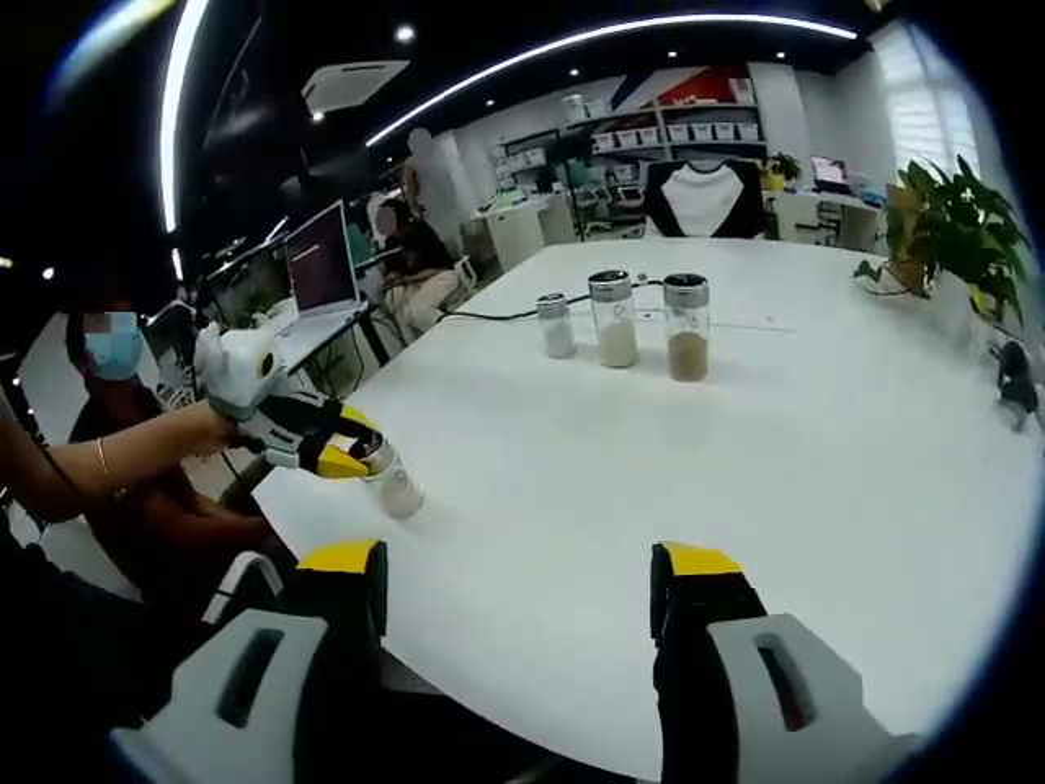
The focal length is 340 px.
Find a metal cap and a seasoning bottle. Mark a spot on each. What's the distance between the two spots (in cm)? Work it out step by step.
Metal cap: at (688, 289), depth ≈ 33.0 cm
Seasoning bottle: at (611, 286), depth ≈ 39.1 cm
Offset in the image plane ≈ 7.4 cm
Depth offset = 39.1 - 33.0 = 6.1 cm
Straight-line distance = √(offset in the image plane² + depth offset²) = √(7.4² + 6.1²) = 9.6 cm
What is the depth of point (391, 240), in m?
2.03
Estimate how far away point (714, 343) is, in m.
0.44
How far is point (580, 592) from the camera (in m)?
0.23
